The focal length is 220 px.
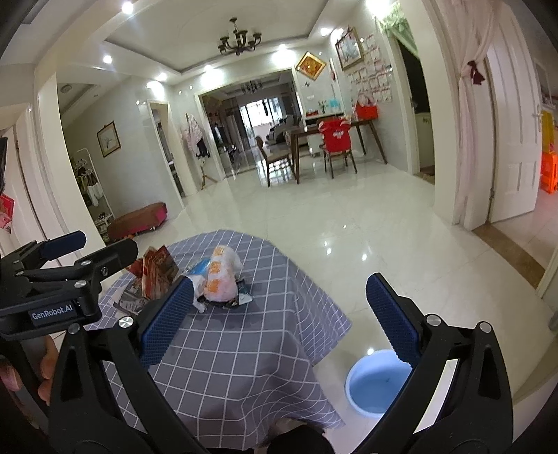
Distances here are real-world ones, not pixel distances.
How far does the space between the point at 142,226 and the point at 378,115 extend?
3.97 metres

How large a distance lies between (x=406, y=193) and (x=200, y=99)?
4.26 m

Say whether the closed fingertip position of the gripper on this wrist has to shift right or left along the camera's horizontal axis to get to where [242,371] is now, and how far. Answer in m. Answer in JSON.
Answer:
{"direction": "left", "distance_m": 0.051}

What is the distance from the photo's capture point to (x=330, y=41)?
122.16 inches

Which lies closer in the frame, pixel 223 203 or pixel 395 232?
pixel 395 232

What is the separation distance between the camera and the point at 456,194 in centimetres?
120.8

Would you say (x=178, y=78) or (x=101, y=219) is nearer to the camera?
(x=101, y=219)

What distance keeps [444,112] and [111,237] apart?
450.7 cm

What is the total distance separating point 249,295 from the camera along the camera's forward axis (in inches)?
13.75

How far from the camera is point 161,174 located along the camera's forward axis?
2969 millimetres

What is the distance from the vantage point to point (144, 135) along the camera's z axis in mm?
2629

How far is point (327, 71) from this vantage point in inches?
149.72

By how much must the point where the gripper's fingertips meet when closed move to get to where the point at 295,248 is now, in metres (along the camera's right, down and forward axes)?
(0.127, 0.221, 1.565)

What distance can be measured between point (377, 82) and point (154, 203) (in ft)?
12.58

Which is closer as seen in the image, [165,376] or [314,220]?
[165,376]

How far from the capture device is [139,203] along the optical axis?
9.722 ft

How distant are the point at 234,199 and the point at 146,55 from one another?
2.77 meters

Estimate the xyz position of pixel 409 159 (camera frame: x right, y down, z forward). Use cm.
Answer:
(167.7, -74.0, 234.5)

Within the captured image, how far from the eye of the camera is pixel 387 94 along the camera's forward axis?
2.26 m

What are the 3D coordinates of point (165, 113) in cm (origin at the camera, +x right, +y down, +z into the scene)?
(-220.7, -199.3, 339.3)

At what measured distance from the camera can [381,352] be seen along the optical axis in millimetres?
553

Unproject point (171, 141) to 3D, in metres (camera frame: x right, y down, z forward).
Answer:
(-2.126, -1.458, 3.656)

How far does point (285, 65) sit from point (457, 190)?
4139 mm

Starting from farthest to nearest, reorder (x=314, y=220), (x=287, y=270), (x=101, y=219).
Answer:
(x=101, y=219) → (x=314, y=220) → (x=287, y=270)

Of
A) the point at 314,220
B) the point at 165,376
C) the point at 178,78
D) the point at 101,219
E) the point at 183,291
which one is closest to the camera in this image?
the point at 183,291

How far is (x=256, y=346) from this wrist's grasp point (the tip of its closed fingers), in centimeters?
20.1

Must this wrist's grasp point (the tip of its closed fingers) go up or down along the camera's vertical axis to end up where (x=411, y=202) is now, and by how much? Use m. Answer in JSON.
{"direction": "up", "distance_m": 0.174}
